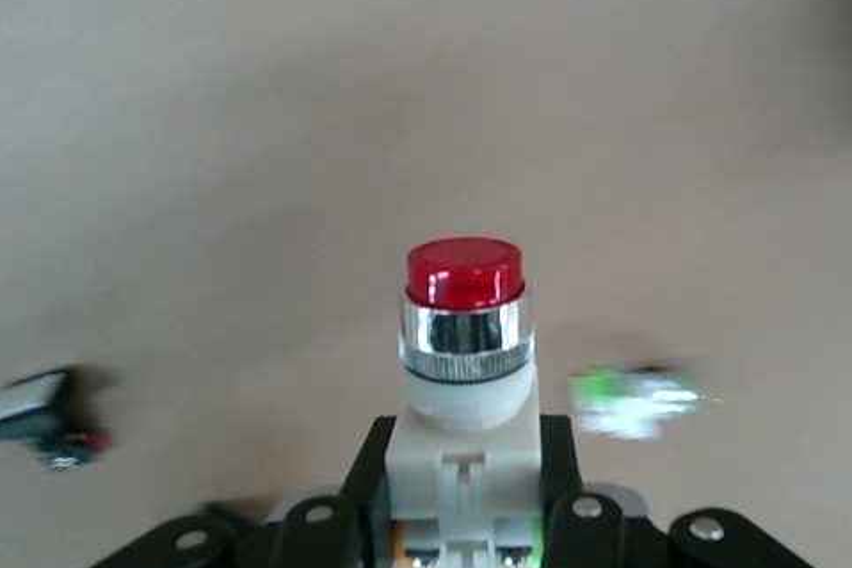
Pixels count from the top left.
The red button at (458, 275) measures 2.4 cm across.
